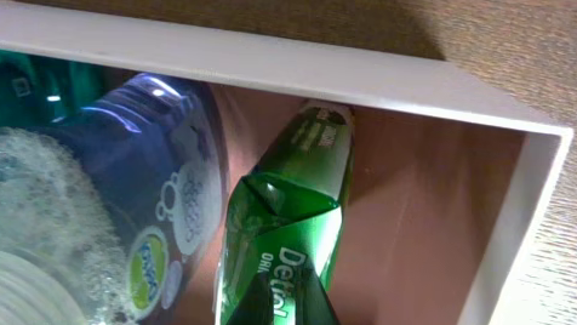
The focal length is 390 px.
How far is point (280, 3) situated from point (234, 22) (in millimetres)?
21

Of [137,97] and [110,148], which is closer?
[110,148]

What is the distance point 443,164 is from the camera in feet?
0.463

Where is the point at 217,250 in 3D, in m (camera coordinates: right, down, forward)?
(-0.036, 0.045, 0.200)

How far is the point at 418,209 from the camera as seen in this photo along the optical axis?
0.164 metres

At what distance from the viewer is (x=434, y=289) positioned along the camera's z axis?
12.5cm

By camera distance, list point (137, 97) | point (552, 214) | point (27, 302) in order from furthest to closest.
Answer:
1. point (552, 214)
2. point (137, 97)
3. point (27, 302)

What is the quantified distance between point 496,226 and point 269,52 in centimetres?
7.5

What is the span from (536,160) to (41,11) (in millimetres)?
170

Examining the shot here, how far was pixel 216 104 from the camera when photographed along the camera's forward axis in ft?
0.568

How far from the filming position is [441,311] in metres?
0.116

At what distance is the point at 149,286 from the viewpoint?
10.6 centimetres

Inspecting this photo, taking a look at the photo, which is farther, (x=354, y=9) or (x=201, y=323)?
(x=201, y=323)

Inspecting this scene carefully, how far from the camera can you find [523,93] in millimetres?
157

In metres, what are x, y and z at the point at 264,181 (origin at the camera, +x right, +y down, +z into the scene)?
(-0.006, 0.005, 0.100)

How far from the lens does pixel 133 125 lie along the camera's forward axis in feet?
0.380

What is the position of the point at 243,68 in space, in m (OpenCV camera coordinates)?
(-0.010, -0.021, 0.087)

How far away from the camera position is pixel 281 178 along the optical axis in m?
0.099

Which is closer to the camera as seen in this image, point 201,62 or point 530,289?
point 201,62

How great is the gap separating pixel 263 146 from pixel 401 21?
0.077 m

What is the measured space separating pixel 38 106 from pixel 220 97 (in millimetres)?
70

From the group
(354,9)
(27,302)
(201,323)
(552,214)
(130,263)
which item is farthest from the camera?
(201,323)

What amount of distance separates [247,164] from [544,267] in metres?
0.143
